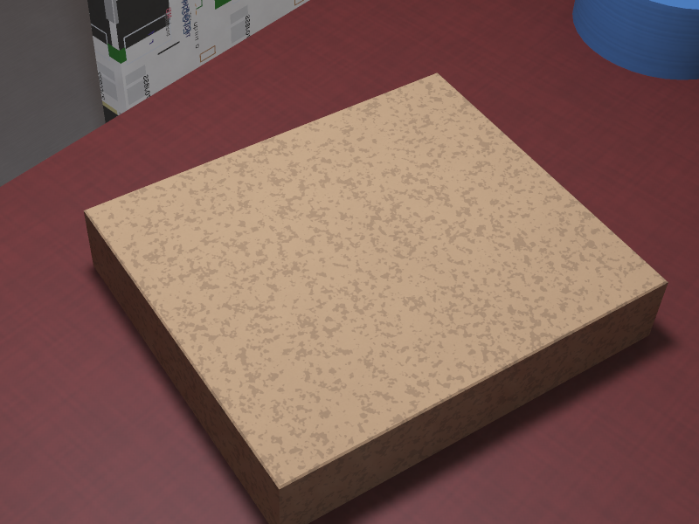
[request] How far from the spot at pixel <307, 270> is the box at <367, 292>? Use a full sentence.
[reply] A string stretched from the box at <367, 292> to the spot at pixel <307, 270> would measure 2.8 centimeters.
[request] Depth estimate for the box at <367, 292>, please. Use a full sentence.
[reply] The box at <367, 292> is at a depth of 49.4 centimeters.
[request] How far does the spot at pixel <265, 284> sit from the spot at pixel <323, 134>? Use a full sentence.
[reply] The actual distance between the spot at pixel <323, 134> and the spot at pixel <265, 284> is close to 10.1 centimeters.
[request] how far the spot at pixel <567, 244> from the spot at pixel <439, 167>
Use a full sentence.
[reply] Measured point to point, the spot at pixel <567, 244> and the spot at pixel <439, 167> are 7.3 centimeters apart.
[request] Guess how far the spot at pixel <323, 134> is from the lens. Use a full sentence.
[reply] The camera is separated from the spot at pixel <323, 134> by 56.2 centimeters.
